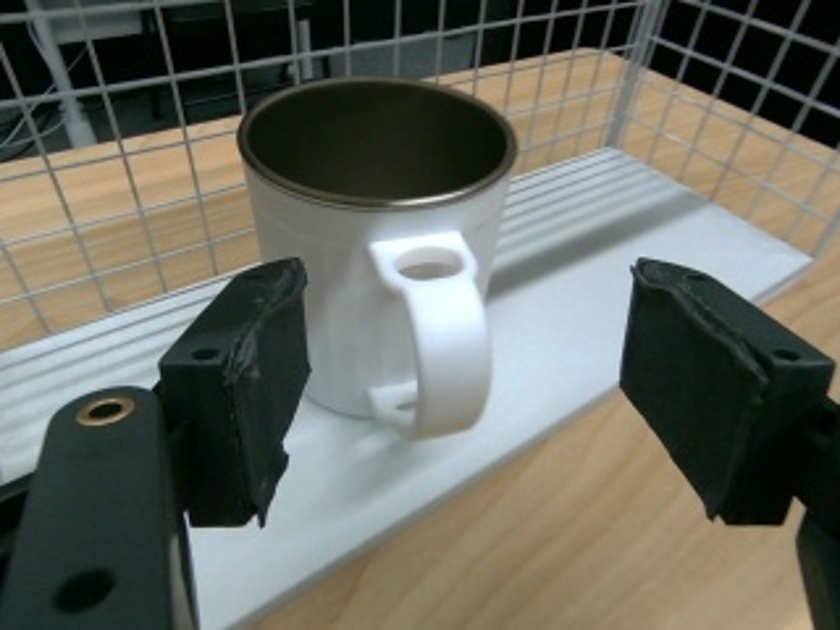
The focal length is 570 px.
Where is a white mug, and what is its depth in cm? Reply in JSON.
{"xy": [379, 156], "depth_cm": 22.8}
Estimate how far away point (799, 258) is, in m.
0.326
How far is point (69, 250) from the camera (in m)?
0.303
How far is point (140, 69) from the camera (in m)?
1.951
